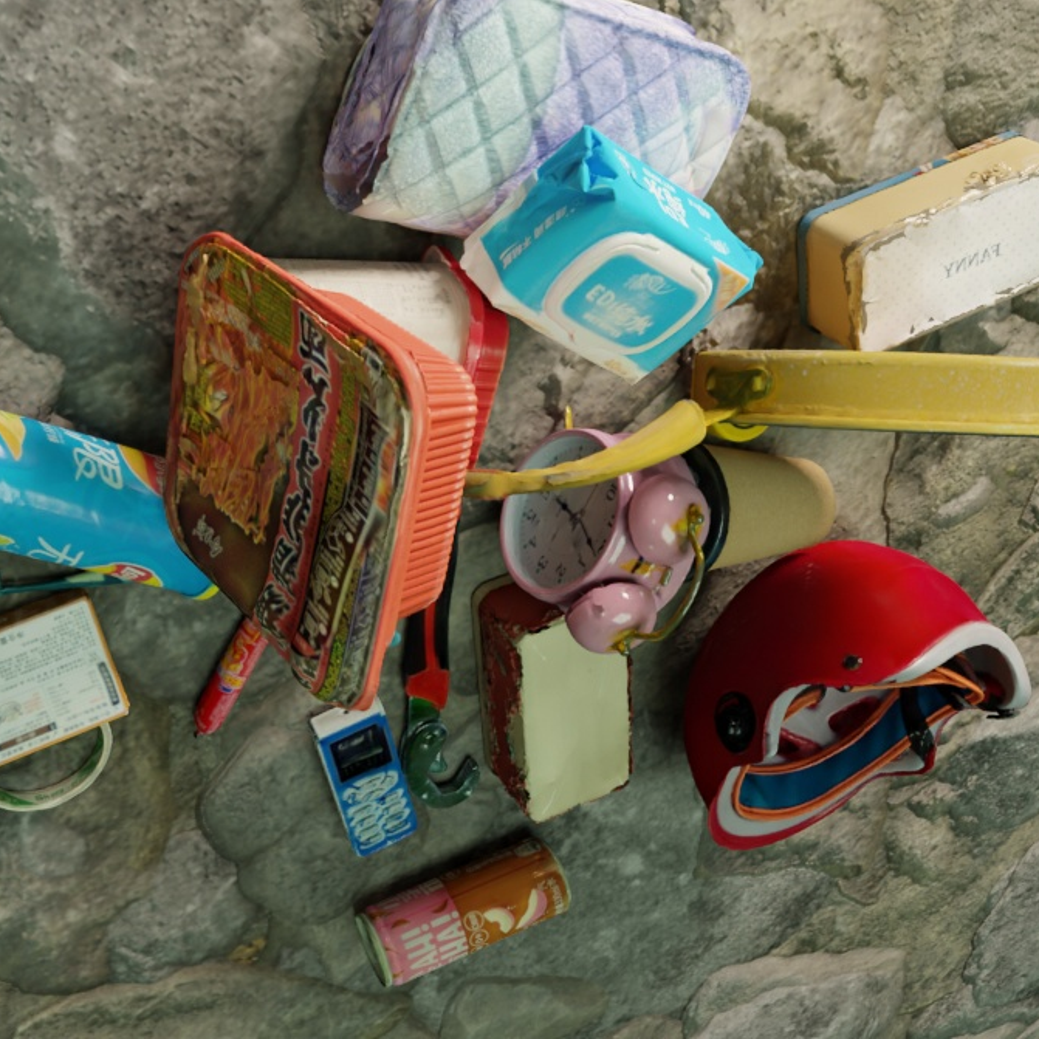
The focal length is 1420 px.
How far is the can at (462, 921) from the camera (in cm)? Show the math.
Edges: (367, 952), (561, 867)
Actual size ≈ 15.1 cm
Size in the image = √((561 − 367)² + (952 − 867)²) = 212 px
Distance from the camera = focal length × actual size ÷ size in the image = 1420 × 15.1 ÷ 212 = 101.1 cm
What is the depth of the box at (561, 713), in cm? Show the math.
Edges: (510, 578), (528, 817)
Actual size ≈ 15.6 cm
Size in the image = √((528 − 510)² + (817 − 578)²) = 240 px
Distance from the camera = focal length × actual size ÷ size in the image = 1420 × 15.6 ÷ 240 = 92.3 cm
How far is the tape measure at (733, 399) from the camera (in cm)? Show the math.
Edges: (738, 367), (738, 443)
Actual size ≈ 4.7 cm
Size in the image = 443 − 367 = 76 px
Distance from the camera = focal length × actual size ÷ size in the image = 1420 × 4.7 ÷ 76 = 87.8 cm
